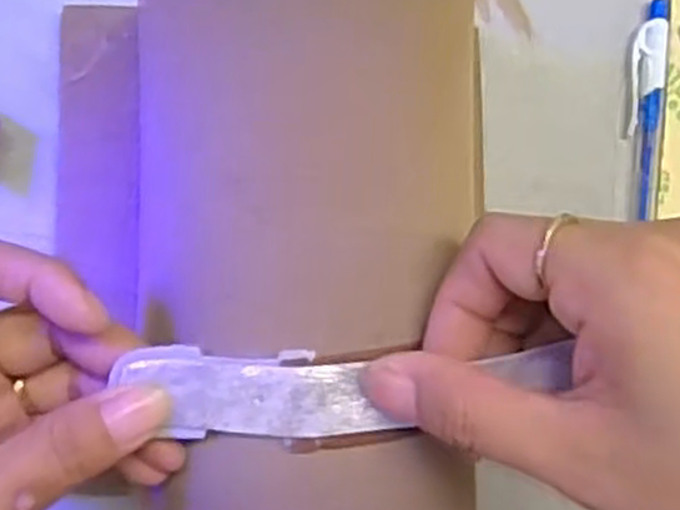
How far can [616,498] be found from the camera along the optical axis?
206 millimetres

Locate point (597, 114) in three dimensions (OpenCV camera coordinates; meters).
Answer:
(0.106, -0.059, 0.377)

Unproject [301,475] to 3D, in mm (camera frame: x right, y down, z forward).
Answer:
(-10, 57, 246)

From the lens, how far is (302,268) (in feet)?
0.855

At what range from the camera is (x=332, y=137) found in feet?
0.872

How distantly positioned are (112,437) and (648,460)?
0.441ft

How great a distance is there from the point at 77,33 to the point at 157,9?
6.7 centimetres

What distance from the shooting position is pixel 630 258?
204mm

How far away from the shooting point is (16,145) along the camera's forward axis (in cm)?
33.9

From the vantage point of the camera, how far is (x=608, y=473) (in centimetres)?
20.5

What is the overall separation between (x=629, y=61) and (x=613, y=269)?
0.199 meters

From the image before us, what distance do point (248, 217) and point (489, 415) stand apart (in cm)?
9.3

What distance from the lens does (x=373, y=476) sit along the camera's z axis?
0.251 meters

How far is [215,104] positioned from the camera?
274mm

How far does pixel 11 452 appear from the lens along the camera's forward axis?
0.779 ft

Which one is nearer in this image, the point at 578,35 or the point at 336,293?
the point at 336,293

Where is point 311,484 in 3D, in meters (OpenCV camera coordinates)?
(-0.008, 0.059, 0.247)

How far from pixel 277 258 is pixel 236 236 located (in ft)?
0.048

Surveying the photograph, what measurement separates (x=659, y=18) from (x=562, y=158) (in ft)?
0.228
